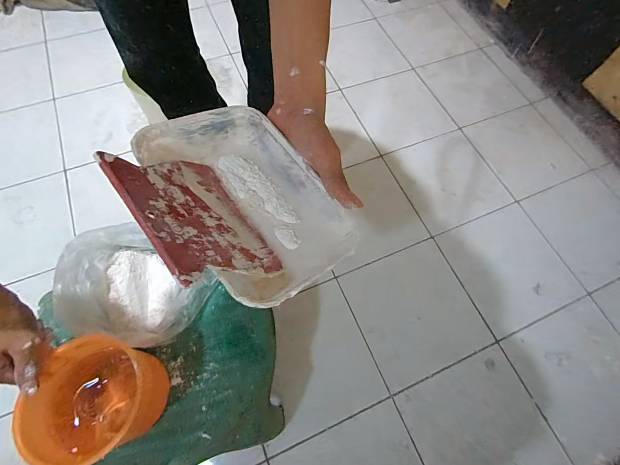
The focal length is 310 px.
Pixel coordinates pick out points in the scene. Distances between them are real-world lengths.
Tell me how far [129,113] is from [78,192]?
29.4 centimetres

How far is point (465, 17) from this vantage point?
1.14 meters

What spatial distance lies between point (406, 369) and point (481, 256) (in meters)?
0.36

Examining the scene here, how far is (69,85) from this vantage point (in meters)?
1.02

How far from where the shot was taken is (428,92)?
3.322 ft

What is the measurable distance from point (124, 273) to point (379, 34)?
122.9 cm

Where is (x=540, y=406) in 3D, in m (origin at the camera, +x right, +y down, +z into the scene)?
(0.513, 0.388, 0.684)

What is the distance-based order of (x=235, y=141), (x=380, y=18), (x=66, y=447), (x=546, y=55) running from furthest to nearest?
(x=380, y=18) → (x=546, y=55) → (x=66, y=447) → (x=235, y=141)

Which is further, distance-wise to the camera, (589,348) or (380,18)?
(380,18)

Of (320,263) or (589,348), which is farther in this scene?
(589,348)

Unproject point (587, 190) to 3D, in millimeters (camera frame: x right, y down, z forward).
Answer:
(857, -129, 949)

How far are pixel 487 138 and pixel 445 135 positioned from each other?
0.20 meters

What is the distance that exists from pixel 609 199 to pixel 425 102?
60.7 cm

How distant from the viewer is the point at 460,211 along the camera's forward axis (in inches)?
33.47

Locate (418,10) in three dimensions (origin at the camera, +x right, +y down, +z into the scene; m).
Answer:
(0.413, -0.845, 1.167)

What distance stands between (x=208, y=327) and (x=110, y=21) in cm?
47.7

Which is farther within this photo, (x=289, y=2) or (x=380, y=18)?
(x=380, y=18)

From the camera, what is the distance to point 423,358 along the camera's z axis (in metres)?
0.73

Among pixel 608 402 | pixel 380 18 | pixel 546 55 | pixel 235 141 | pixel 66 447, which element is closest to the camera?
pixel 235 141

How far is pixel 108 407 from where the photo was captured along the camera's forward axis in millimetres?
419

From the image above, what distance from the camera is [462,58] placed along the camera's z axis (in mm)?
1069

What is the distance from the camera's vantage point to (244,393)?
0.46 meters

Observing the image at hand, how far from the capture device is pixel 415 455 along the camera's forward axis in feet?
2.10
